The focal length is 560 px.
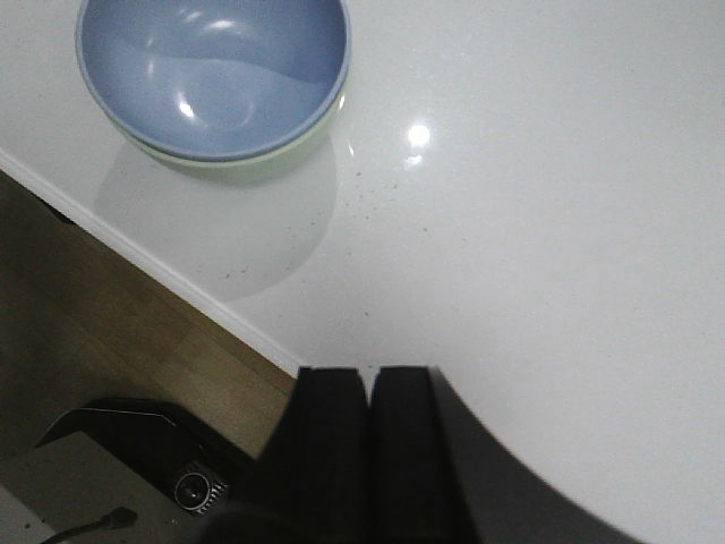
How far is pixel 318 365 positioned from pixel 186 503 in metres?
0.709

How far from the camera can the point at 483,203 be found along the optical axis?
33.2 cm

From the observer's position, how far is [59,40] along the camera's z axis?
36.7 cm

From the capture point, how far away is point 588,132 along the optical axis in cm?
35.1

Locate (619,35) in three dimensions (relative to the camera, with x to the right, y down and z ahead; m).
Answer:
(0.175, -0.150, 0.378)

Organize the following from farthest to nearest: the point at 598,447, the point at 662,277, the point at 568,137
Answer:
the point at 568,137, the point at 662,277, the point at 598,447

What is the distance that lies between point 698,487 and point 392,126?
0.256 meters

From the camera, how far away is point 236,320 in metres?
0.304

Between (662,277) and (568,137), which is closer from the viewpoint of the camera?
(662,277)

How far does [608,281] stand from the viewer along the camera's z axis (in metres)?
0.316

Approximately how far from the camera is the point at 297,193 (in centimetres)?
33.1

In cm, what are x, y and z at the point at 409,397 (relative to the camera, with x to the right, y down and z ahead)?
(0.9, 2.5, 10.1)

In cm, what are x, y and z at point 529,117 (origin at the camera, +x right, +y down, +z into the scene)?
(10.8, -8.9, 35.4)

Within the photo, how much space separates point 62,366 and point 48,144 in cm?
92.6

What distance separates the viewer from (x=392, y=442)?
0.089 m

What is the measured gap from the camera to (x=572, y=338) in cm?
30.4

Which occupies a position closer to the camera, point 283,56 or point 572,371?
point 572,371

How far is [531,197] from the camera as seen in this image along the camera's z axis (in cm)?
33.4

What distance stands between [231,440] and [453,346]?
34.15 inches

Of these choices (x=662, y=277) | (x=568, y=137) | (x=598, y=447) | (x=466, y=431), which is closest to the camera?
(x=466, y=431)

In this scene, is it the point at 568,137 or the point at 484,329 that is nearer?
the point at 484,329

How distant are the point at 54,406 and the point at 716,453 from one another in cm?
113.7

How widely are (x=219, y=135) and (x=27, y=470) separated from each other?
60.4 cm
